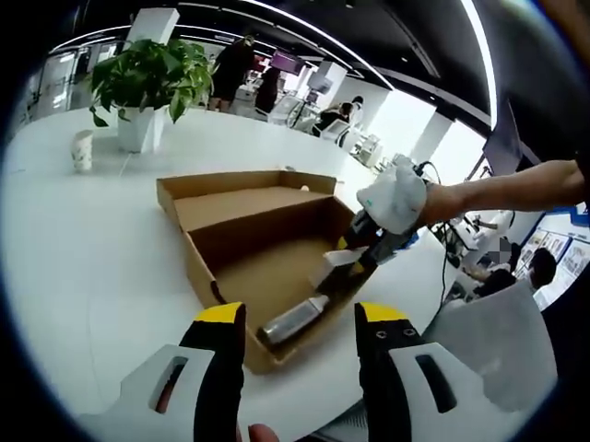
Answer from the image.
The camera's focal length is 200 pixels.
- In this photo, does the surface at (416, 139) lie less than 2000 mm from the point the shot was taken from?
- nope
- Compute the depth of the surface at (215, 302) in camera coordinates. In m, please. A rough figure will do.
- 0.16 m
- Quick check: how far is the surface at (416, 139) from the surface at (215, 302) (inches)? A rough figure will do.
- 220 in
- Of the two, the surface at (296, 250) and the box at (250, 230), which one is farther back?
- the surface at (296, 250)
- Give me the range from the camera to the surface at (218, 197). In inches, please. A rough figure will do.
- 12 in
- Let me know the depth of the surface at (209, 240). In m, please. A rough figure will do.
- 0.21 m
